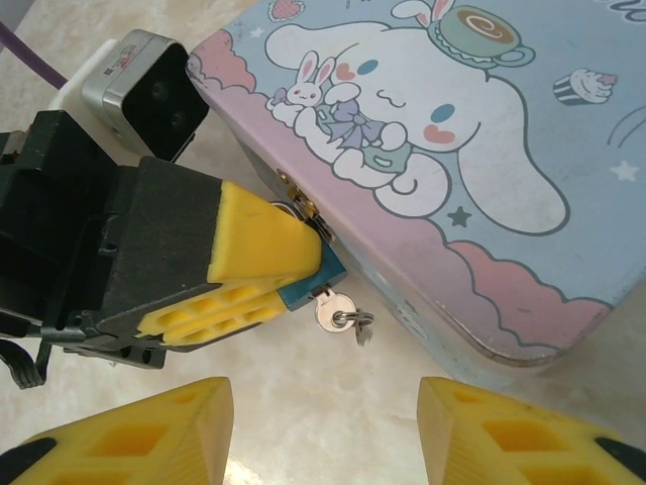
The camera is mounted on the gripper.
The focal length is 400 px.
Operator: In image coordinates, must the tin box at (474, 202) move up or down to reach the padlock at (304, 290)?
Robot: Down.
Operator: From what you can see on screen, is the key at (334, 309) up or down from the tin box at (474, 202)?
Robot: Down.
Operator: Would a person carrying the tin box at (474, 202) over to the key at (334, 309) have to move it toward the right or the left side of the photo?
Robot: Left.
Operator: If you use the tin box at (474, 202) as a reference, is the padlock at (304, 290) on the left or the right in the photo?
Robot: Left.
